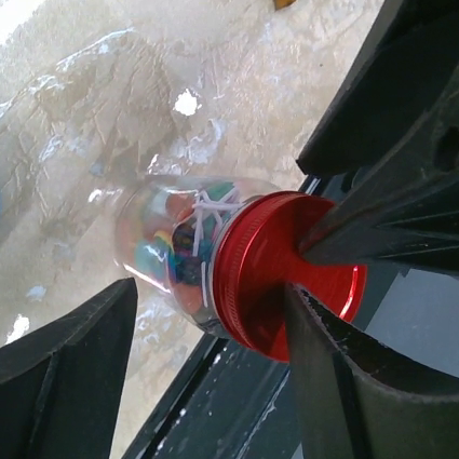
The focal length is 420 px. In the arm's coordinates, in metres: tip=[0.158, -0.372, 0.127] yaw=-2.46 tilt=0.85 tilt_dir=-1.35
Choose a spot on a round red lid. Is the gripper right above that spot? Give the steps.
Round red lid: at (259, 258)
Going straight down, the gripper lands at: (200, 286)
Gap right in the picture ≈ 0.014 m
Gap up in the picture ≈ 0.012 m
Picture right, in the arm's axes = (cos(yaw), sin(yaw)) = (cos(-2.46), sin(-2.46)) = (-0.777, -0.630)
Picture up, in the arm's axes = (-sin(yaw), cos(yaw)) = (0.630, -0.777)
Move = gap right · picture right + gap up · picture up = 0.014 · (-0.777, -0.630) + 0.012 · (0.630, -0.777) = (-0.003, -0.018) m
New position = tip + move = (0.158, -0.372) + (-0.003, -0.018) = (0.155, -0.390) m
Distance to move = √((-0.003)² + (-0.018)²) = 0.018 m
Lined up (within 0.02 m)? 0.018 < 0.02, so yes
